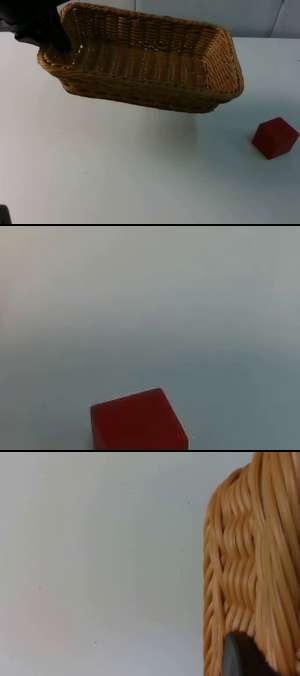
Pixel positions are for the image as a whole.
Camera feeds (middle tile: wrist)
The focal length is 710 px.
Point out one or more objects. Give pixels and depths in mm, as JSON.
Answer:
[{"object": "red cube", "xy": [139, 443], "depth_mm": 428}]

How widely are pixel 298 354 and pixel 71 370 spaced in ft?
0.585

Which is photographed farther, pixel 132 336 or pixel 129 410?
pixel 132 336

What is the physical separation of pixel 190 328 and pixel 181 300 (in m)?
0.037

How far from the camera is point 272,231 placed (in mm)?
688

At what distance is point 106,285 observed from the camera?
2.068 feet

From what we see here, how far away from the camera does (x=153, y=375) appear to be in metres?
0.545

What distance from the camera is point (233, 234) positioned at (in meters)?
0.684

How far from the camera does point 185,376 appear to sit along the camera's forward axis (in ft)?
1.781

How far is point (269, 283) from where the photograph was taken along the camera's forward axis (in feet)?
2.056

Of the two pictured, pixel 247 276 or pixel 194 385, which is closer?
pixel 194 385

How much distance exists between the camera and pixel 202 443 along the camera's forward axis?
1.610 feet

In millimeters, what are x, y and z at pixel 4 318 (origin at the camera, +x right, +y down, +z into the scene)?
(-121, -16, 600)

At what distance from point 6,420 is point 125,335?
0.407 ft

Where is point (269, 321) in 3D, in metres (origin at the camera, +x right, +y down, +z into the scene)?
(0.098, -0.013, 0.588)

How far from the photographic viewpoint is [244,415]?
0.510 m

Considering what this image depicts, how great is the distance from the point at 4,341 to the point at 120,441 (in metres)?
0.187

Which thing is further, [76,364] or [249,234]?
[249,234]
